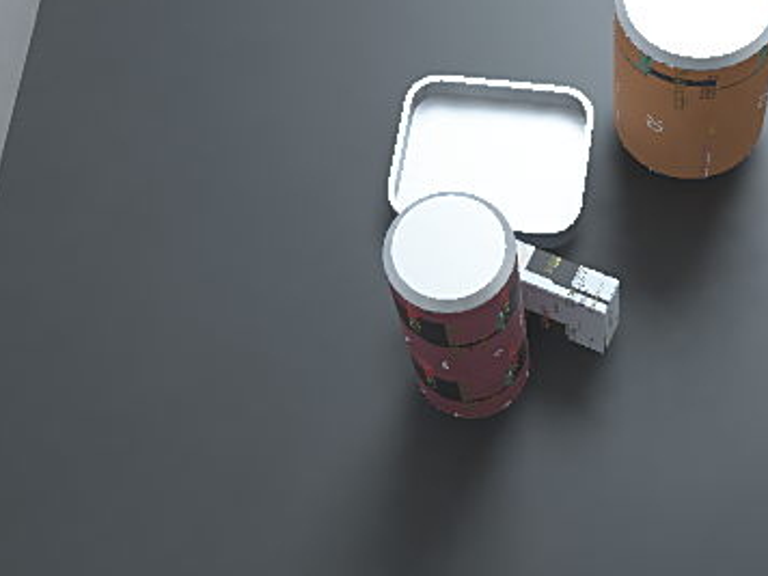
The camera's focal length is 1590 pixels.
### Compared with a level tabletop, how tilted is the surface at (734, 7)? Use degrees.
0

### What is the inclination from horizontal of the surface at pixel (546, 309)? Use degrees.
90

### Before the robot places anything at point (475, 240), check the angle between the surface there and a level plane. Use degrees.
0

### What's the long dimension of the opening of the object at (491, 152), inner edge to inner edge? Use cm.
8.8

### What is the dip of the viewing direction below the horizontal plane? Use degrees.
65

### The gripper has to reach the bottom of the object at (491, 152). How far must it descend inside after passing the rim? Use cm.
1.4

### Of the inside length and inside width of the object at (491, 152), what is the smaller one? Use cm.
7.5

